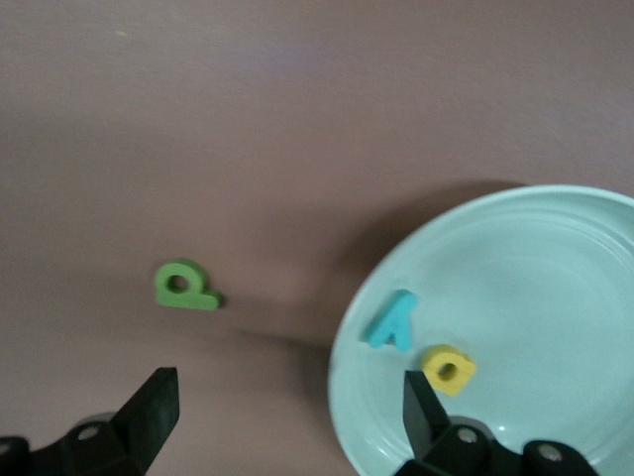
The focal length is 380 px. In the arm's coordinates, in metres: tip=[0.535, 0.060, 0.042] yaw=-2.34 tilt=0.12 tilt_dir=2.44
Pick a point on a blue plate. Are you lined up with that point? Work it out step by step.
Blue plate: at (520, 277)
Spot straight below the gripper: (298, 328)
Error right in the image ≈ 0.117 m
Error up in the image ≈ 0.029 m
Image right, in the arm's axes = (cos(yaw), sin(yaw)) = (cos(-2.34), sin(-2.34)) = (-0.696, -0.718)
Image up, in the arm's axes = (-sin(yaw), cos(yaw)) = (0.718, -0.696)
Move = error right × image right + error up × image up = 0.117 × (-0.696, -0.718) + 0.029 × (0.718, -0.696) = (-0.061, -0.104) m
Goal = tip + move = (0.535, 0.060) + (-0.061, -0.104) = (0.474, -0.044) m
Distance to move = √((-0.061)² + (-0.104)²) = 0.121 m
Lined up (within 0.02 m)? 0.121 ≥ 0.02, so no
